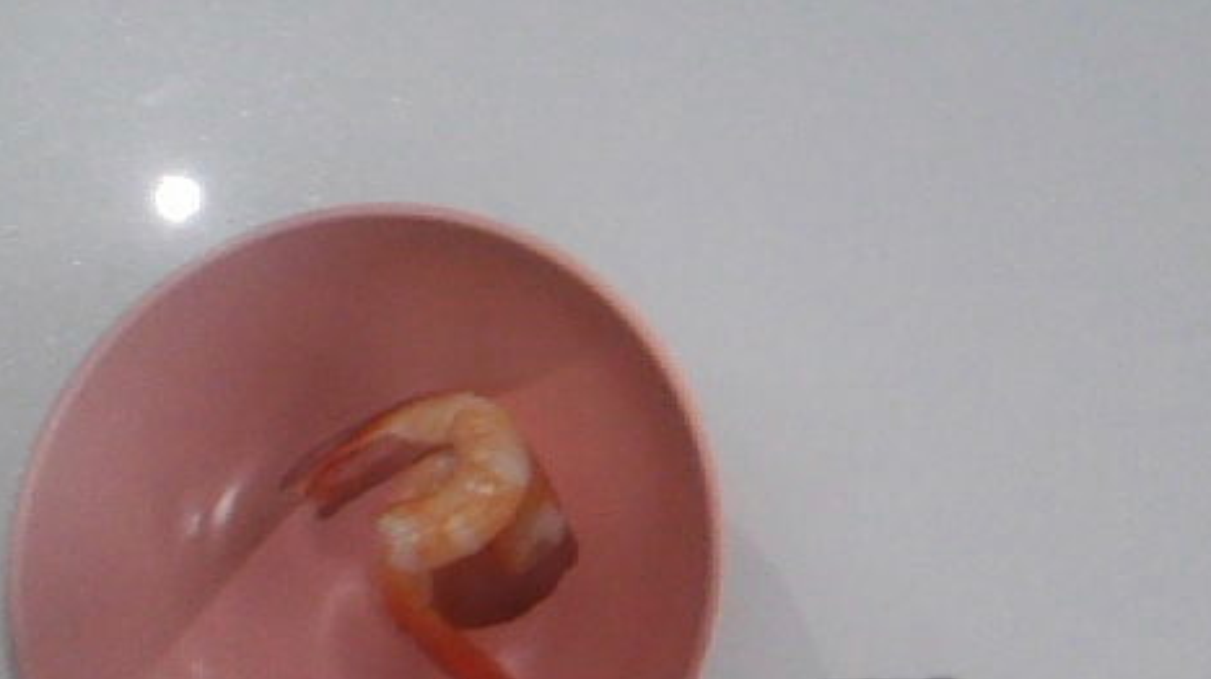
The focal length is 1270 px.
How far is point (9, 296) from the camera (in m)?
0.326
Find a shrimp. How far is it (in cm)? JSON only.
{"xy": [478, 542], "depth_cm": 26.9}
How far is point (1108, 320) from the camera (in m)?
0.293
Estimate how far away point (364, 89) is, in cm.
33.2
